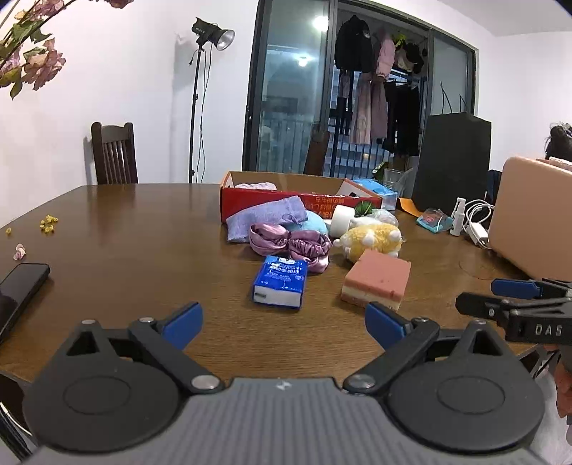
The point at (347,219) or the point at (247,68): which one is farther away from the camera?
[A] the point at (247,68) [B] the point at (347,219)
[A]
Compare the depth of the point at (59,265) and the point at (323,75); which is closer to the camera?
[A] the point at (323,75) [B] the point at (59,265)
[B]
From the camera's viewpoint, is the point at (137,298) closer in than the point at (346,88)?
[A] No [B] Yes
[B]
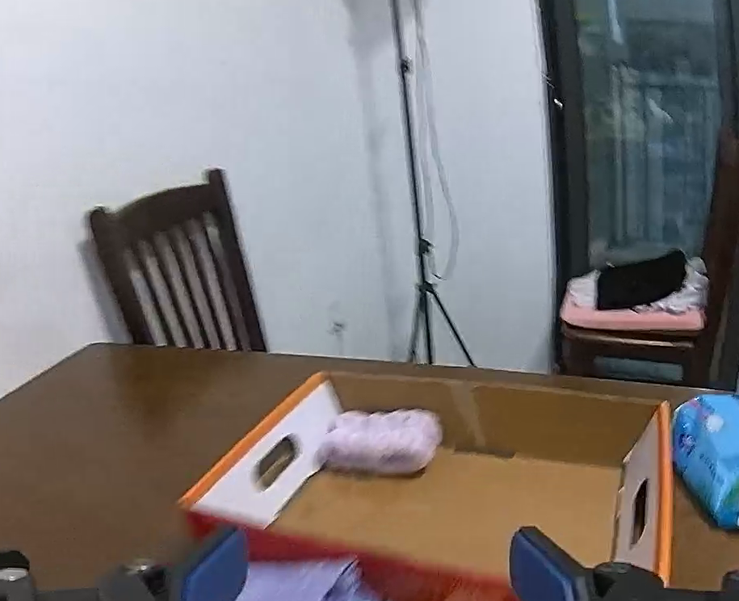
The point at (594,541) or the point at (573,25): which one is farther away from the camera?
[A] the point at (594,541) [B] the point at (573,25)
[B]
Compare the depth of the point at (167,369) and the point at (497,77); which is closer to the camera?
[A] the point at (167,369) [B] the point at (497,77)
[A]
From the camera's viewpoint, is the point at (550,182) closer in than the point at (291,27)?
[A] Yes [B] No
[B]
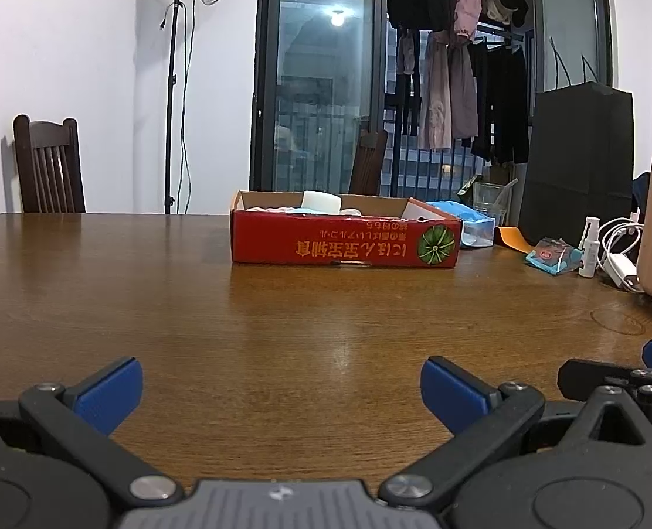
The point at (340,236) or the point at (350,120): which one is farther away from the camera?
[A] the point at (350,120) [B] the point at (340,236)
[A]
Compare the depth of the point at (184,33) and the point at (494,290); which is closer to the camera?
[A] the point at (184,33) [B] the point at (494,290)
[B]
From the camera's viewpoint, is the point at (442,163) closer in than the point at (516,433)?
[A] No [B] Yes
[A]
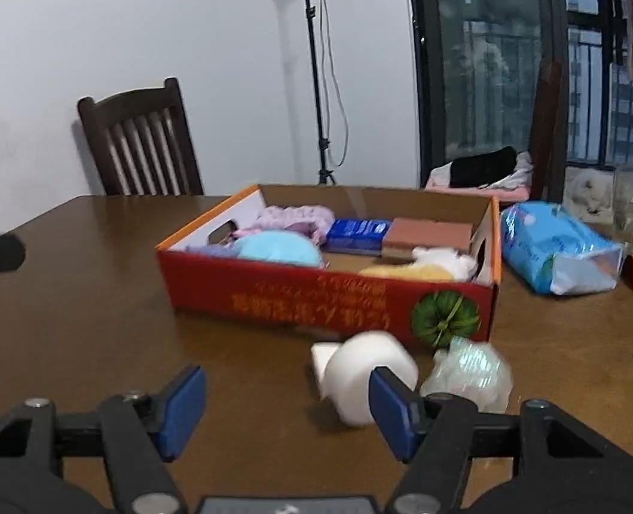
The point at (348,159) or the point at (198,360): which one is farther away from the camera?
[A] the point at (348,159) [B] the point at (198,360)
[A]
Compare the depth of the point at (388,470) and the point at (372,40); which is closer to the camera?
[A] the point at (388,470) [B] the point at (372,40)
[A]
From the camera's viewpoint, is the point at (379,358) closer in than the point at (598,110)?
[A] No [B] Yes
[B]
